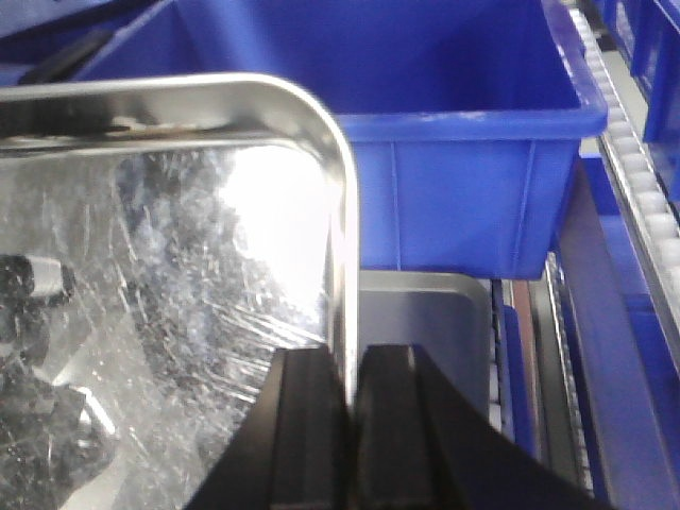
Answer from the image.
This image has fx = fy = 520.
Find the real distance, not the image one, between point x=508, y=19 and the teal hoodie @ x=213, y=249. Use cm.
No teal hoodie in view, so I can't say.
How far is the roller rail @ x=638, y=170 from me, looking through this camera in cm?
~55.8 cm
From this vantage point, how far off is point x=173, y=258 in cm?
~17.6 cm
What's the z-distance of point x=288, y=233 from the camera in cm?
~17.1 cm
